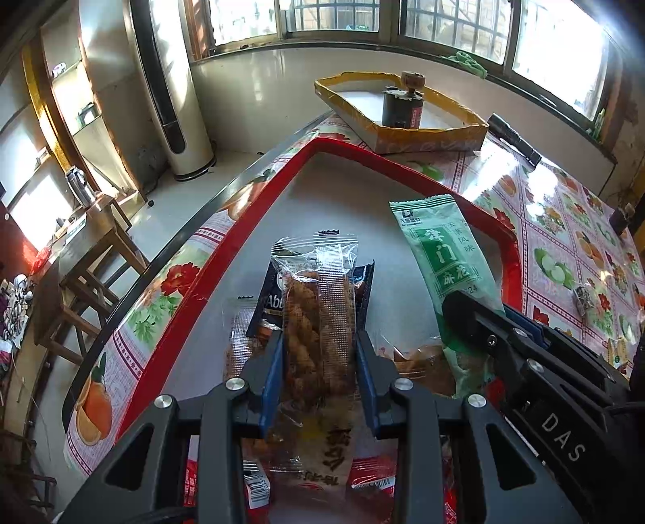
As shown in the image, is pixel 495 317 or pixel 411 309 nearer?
pixel 495 317

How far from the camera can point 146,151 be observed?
1.390 metres

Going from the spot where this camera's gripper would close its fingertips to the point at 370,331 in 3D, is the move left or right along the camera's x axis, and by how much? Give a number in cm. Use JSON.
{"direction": "right", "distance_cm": 3.2}

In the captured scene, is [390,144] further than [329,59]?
No

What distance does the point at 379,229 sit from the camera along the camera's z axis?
180mm

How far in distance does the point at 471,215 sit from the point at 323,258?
144 mm

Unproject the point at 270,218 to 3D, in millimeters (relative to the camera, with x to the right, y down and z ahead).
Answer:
(-35, -39, 170)

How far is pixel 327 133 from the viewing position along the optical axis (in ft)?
0.960

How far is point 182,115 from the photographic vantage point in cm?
121.4

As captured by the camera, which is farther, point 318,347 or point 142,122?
point 142,122

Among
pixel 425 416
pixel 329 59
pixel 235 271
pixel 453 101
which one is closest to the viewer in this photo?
pixel 425 416

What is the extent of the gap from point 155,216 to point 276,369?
1779mm

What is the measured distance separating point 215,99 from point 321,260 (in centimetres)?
189.4

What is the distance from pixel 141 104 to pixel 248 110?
822 millimetres

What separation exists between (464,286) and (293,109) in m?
1.539

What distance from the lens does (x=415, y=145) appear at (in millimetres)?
248

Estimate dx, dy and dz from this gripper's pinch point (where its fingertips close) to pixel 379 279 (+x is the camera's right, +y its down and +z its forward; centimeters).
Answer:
(4.1, -3.0, 3.4)

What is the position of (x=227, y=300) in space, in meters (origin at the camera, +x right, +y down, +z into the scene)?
(-0.057, 0.017, 0.146)

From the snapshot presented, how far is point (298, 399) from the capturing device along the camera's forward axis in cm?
10.5

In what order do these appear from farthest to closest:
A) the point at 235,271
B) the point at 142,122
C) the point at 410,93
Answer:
the point at 142,122, the point at 410,93, the point at 235,271

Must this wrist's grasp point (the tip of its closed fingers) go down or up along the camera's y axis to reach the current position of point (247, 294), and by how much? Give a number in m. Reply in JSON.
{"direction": "up", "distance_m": 0.021}

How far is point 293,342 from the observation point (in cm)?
11.1

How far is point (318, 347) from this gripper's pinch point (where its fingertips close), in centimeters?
2.2

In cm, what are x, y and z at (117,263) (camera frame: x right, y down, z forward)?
(-126.3, -6.0, 117.8)

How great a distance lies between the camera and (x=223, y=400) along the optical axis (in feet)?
0.221

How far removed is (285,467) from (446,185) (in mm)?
282

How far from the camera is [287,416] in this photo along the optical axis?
106mm
